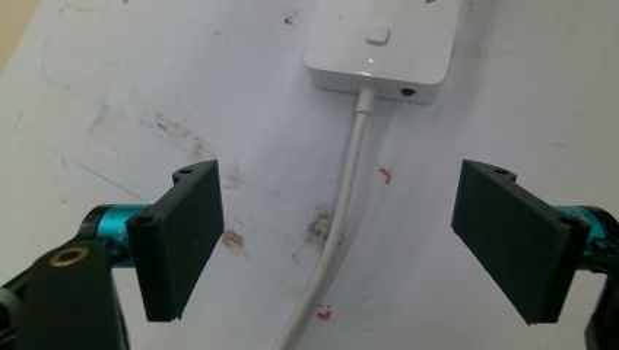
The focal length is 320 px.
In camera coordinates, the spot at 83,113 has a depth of 0.266 m.
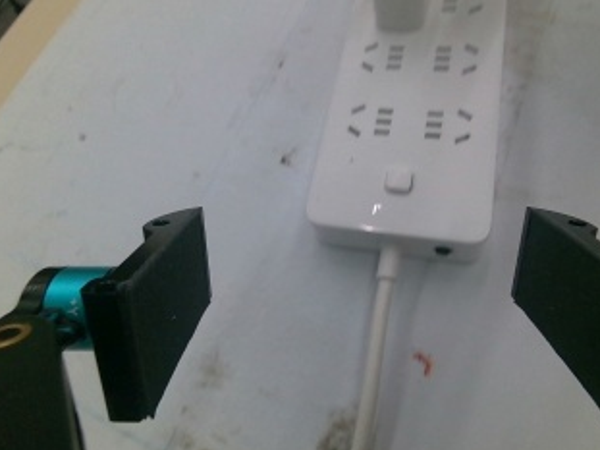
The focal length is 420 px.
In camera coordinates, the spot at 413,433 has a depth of 0.180 m.
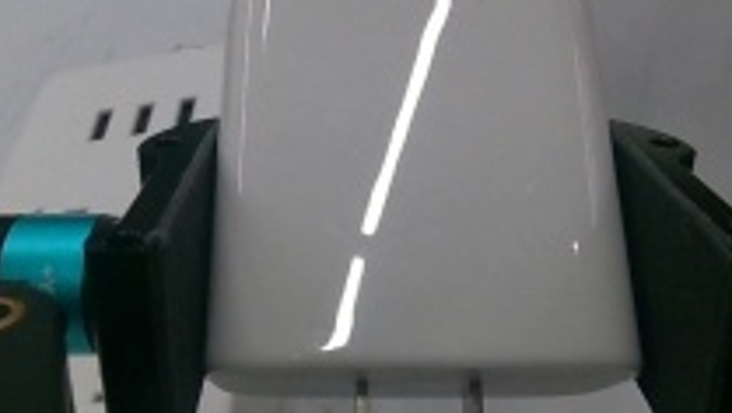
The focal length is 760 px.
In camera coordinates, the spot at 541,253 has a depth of 0.087 m.
